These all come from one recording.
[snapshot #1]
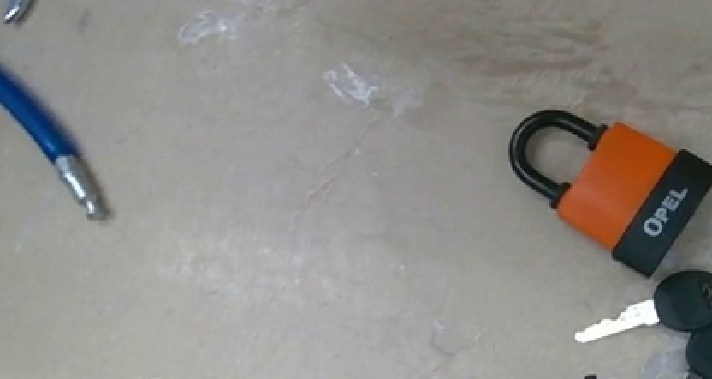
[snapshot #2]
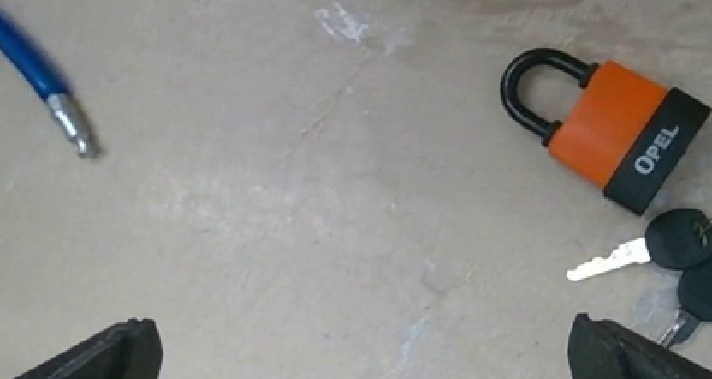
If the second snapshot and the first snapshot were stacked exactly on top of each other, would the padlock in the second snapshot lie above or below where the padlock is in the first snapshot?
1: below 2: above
2: above

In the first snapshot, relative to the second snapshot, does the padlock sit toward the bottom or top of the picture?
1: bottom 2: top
1: bottom

